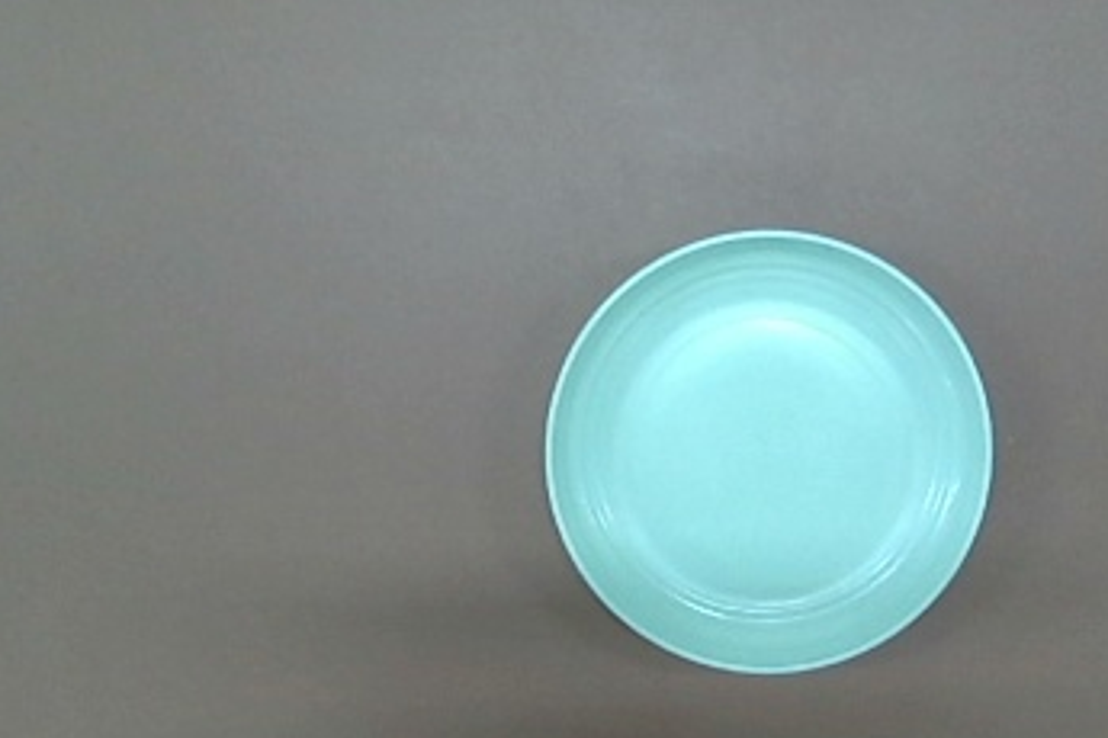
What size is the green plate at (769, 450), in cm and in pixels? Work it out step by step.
Real span ≈ 19.9 cm
Edges: (610, 609), (928, 292)
Apparent span = √((928 - 610)² + (609 - 292)²) = 449 px
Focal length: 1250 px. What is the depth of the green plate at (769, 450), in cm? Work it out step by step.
Distance = focal length · real span / apparent span = 1250 · 19.9 / 449 = 55.4 cm
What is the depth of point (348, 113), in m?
0.564
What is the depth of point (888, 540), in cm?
57.2
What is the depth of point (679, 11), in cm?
55.8
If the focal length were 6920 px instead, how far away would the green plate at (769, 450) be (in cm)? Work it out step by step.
Distance = focal length · real span / apparent span = 6920 · 19.9 / 449 = 306.7 cm
